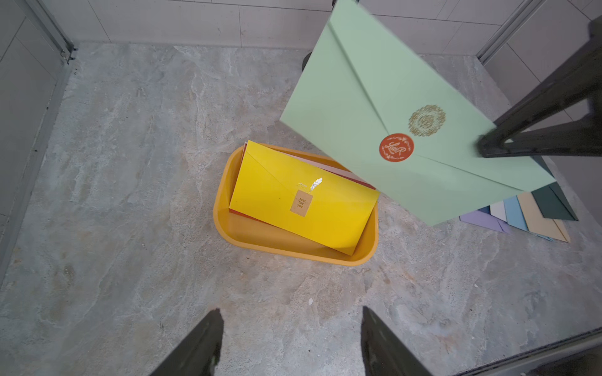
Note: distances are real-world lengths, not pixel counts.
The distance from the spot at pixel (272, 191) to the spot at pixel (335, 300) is 19 cm.
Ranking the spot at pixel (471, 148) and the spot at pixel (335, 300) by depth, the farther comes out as the spot at pixel (335, 300).
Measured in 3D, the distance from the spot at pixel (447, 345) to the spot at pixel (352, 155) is 32 cm.
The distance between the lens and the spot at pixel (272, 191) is 33 cm.
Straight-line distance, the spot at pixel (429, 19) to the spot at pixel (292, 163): 59 cm.
